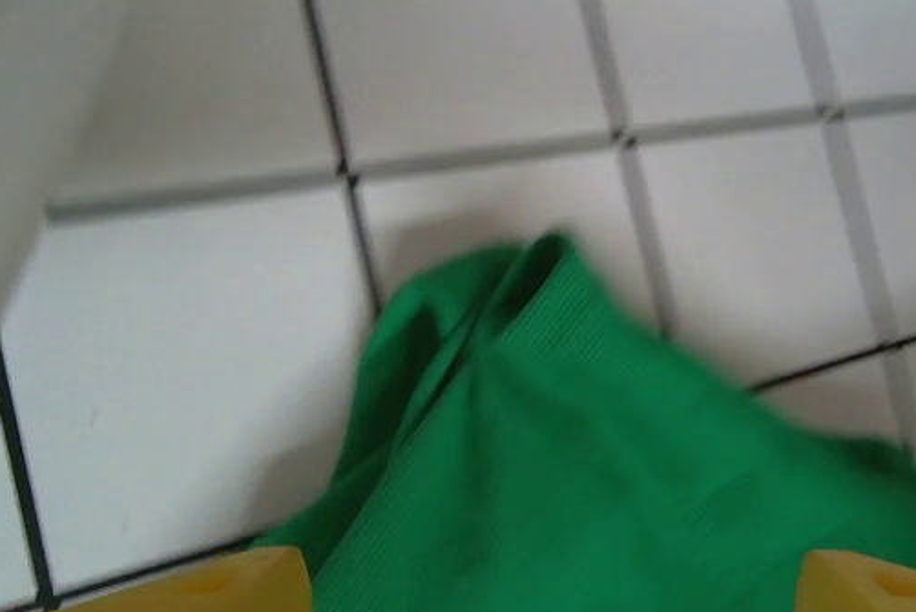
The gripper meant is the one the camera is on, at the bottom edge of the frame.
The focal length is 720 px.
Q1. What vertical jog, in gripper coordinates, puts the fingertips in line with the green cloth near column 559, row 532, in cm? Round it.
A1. down by 7

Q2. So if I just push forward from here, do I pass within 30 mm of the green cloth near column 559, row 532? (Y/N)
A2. N

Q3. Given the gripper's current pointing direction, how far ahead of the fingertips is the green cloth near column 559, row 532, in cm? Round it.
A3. 9

